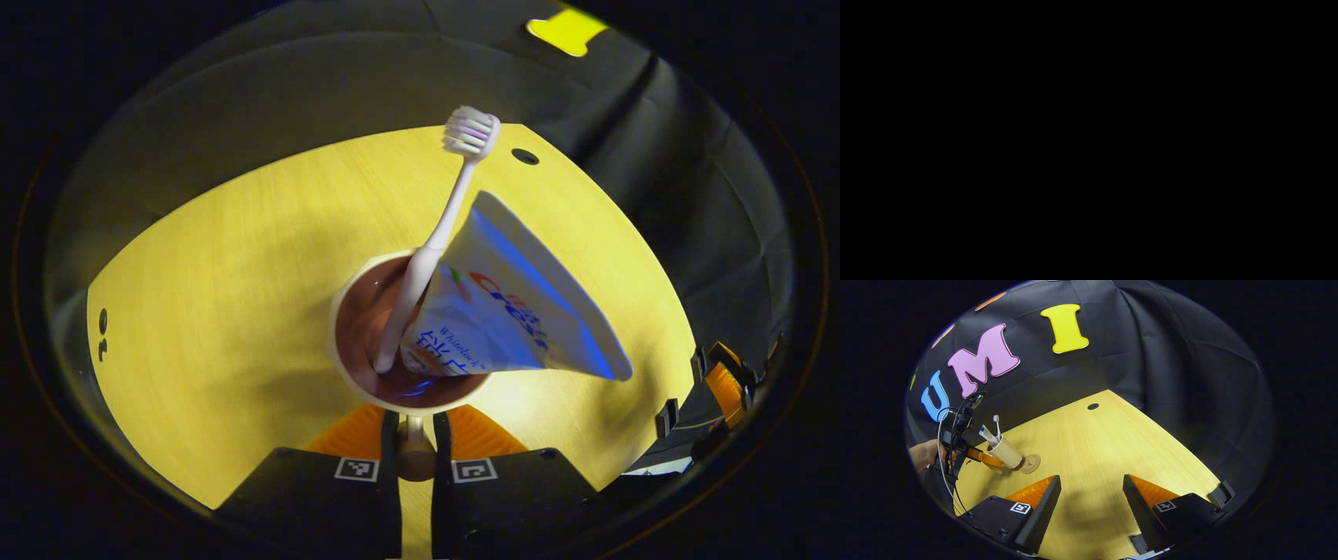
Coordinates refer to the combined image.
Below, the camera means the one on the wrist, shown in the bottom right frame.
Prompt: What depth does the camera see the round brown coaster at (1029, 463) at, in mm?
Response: 369 millimeters

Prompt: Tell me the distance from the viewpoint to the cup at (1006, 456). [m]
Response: 0.309 meters

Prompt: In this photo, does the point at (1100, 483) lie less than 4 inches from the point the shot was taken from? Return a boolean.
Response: false

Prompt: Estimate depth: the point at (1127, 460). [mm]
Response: 282 millimeters

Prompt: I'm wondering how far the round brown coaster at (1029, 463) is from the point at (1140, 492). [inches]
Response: 14.9 inches

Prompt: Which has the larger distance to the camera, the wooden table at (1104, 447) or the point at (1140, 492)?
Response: the wooden table at (1104, 447)

